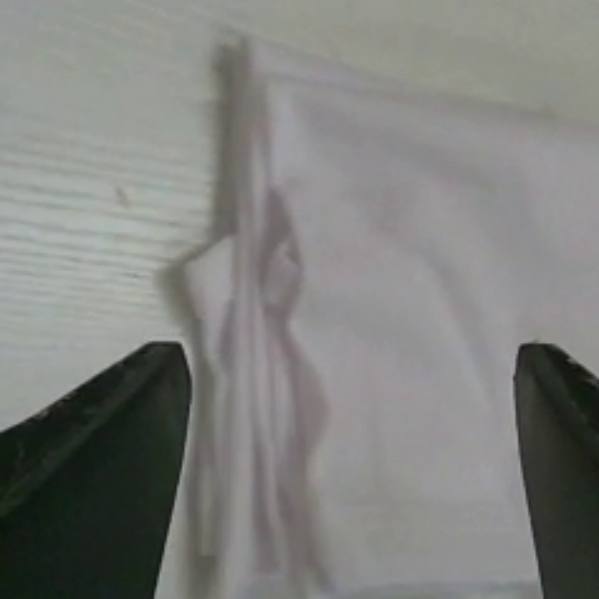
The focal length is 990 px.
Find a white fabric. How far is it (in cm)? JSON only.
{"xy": [415, 236], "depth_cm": 32.2}
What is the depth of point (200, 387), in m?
0.27
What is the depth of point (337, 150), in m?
0.31
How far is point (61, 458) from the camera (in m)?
0.10
